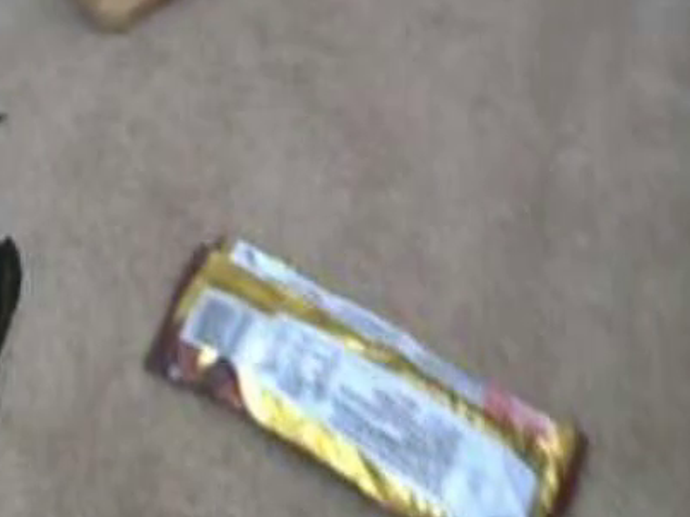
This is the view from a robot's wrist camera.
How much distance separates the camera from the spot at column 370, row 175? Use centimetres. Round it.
Approximately 48 cm.
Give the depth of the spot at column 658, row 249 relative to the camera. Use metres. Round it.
It's roughly 0.46 m from the lens.
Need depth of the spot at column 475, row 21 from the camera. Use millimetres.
About 550 mm from the camera.
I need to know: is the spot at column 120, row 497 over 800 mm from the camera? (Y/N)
N
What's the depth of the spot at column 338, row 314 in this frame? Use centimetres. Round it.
The camera is 42 cm from the spot at column 338, row 314.
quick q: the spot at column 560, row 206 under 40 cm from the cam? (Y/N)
N
